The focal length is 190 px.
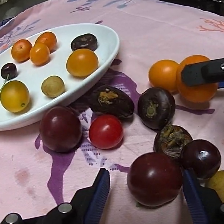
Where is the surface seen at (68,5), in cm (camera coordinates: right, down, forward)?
(-17.6, -39.3, 59.6)

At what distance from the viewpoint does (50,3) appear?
60.5 centimetres

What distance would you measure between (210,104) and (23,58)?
31.6 centimetres

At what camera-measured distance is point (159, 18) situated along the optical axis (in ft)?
1.170

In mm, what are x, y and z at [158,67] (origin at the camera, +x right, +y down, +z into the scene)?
(48, -47, 189)

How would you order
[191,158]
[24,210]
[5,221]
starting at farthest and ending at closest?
1. [24,210]
2. [191,158]
3. [5,221]

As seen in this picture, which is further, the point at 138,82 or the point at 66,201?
the point at 138,82

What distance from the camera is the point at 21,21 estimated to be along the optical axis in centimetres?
55.2

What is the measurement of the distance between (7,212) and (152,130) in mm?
164

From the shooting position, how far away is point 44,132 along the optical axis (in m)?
0.157

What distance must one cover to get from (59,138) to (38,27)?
0.465m

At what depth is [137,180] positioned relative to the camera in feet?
0.355

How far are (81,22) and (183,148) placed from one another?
1.349 ft

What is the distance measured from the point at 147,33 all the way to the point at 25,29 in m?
0.409

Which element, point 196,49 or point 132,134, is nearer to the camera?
point 132,134

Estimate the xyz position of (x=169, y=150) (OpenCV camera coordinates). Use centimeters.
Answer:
(4.4, 2.9, 13.4)

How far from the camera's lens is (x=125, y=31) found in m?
0.330

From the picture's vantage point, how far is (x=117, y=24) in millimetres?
361

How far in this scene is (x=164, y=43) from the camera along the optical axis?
0.282m

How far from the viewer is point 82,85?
0.587 ft

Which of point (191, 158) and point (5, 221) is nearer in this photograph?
point (5, 221)

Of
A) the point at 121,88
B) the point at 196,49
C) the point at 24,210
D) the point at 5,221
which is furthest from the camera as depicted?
the point at 196,49

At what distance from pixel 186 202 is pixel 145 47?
0.235m
